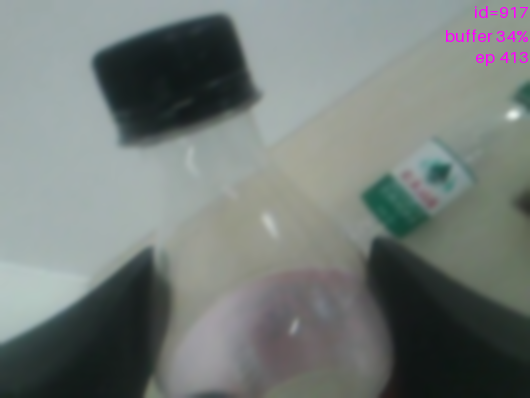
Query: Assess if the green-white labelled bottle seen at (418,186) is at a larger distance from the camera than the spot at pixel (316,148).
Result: No
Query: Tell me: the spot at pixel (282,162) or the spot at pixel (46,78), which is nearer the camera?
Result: spot at pixel (46,78)
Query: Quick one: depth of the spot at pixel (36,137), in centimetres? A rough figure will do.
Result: 45
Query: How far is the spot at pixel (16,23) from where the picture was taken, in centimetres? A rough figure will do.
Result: 34
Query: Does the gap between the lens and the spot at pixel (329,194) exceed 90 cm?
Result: No
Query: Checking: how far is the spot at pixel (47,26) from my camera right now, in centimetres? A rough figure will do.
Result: 35
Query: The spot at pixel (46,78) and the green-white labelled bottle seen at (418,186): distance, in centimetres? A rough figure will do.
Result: 37
